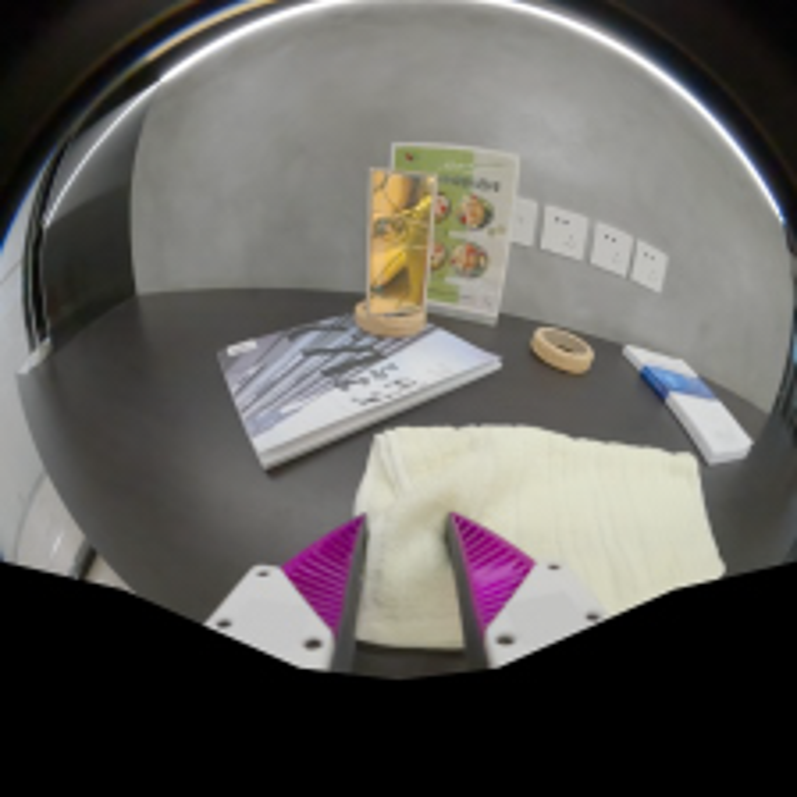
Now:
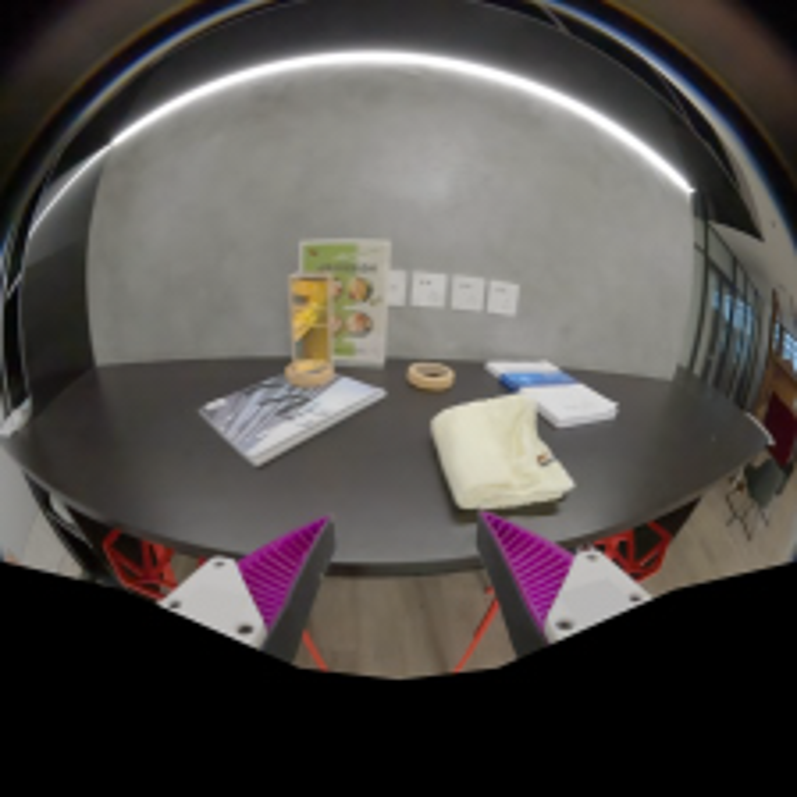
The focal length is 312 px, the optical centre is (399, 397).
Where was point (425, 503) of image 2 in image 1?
hidden
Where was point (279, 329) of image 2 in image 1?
[354, 257]
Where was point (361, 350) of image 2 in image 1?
[467, 296]
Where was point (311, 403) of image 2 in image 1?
[384, 363]
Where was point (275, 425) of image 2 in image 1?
[318, 393]
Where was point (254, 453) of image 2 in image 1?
[266, 444]
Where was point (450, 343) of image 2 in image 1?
[583, 309]
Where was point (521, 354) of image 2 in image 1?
[659, 344]
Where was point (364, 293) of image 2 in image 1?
[480, 217]
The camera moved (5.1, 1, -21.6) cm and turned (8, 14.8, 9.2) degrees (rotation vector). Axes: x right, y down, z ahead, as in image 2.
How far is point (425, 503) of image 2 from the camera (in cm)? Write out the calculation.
In image 1: hidden, so can't triangulate
Depth ≈ 36.9 cm
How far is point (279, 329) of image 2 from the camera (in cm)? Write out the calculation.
In image 1: (354, 257)
Lens distortion: too large to triangulate
Depth ≈ 76.8 cm
